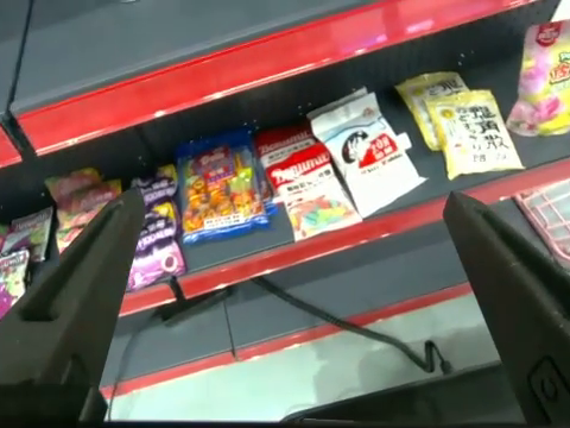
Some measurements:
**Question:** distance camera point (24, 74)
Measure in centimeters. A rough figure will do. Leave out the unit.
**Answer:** 38

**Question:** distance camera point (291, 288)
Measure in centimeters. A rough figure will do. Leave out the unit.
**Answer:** 108

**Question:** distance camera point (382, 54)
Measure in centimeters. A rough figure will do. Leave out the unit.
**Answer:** 79

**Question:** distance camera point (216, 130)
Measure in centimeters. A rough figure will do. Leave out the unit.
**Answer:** 82

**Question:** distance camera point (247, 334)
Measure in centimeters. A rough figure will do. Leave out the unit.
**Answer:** 104

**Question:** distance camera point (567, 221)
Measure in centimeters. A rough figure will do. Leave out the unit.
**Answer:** 114

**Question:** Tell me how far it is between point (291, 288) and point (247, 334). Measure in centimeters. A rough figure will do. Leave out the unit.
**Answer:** 17

